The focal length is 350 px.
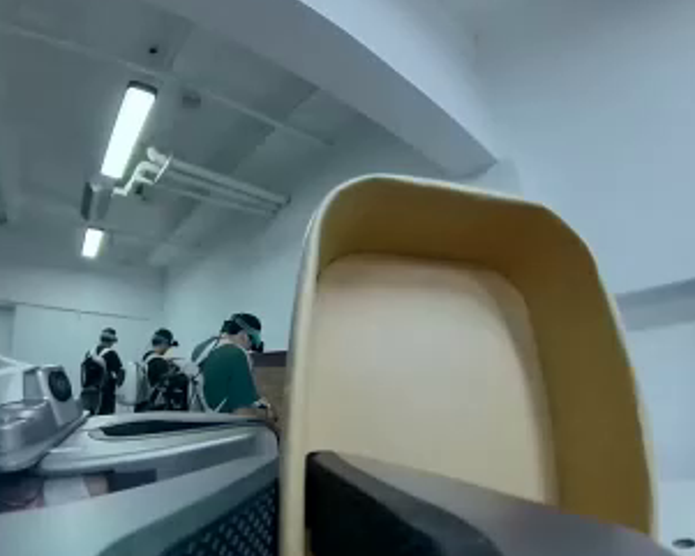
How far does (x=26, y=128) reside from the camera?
246.7cm

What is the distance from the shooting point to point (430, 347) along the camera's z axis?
14.7 centimetres

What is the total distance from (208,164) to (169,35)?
1.42 m

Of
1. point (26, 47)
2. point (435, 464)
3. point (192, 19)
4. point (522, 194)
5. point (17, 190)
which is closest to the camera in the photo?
point (435, 464)

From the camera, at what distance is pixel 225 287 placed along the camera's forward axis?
3949 millimetres

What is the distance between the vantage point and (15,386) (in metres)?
0.12

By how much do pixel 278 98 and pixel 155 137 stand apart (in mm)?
1228

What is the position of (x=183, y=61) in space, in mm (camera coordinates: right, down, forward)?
(-1105, -1529, 2034)

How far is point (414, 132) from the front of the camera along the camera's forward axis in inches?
52.73

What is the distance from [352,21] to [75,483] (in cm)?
119.8

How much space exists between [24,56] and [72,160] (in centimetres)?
146.7

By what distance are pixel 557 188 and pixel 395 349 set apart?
5.530 ft

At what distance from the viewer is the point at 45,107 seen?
2.32m

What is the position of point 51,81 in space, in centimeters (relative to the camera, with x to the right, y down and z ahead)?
(-243.6, -169.5, 209.6)

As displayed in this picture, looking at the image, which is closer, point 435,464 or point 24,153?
point 435,464

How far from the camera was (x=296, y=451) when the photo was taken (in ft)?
0.29

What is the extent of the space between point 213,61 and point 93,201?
1.96 m

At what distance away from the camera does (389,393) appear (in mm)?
136

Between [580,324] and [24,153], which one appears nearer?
[580,324]

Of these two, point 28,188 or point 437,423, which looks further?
point 28,188

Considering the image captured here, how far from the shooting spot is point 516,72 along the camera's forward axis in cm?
166.1

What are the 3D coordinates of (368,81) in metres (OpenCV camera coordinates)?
(0.079, -0.650, 1.074)

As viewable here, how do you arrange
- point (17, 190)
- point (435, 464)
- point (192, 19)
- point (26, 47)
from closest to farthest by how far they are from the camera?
1. point (435, 464)
2. point (192, 19)
3. point (26, 47)
4. point (17, 190)
